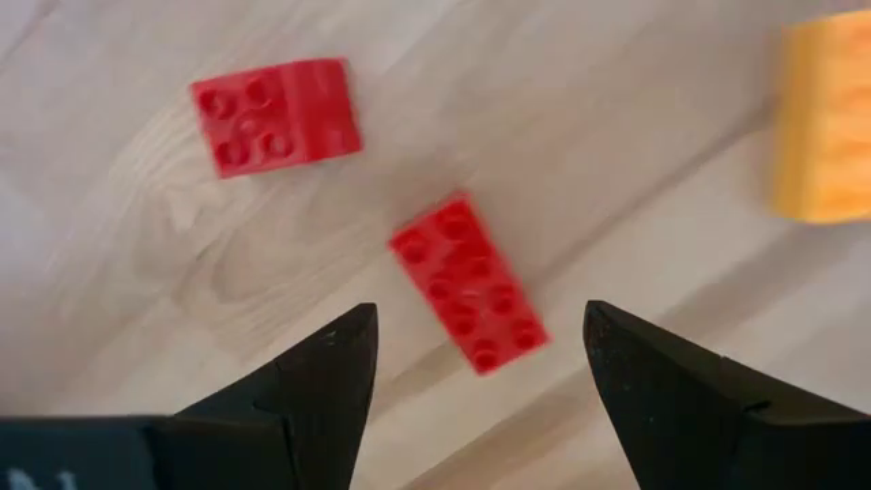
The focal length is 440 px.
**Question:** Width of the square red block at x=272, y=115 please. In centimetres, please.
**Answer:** Approximately 3.1 cm.

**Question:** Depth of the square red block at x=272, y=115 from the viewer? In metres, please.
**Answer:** That's 0.141 m.

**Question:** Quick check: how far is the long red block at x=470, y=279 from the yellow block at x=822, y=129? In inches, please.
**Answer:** Just about 4.7 in.

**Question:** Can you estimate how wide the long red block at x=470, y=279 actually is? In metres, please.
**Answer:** 0.031 m wide.

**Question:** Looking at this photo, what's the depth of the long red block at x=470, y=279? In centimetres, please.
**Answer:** Depth: 15.7 cm.

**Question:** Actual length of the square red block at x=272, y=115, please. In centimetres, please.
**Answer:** Approximately 4.9 cm.

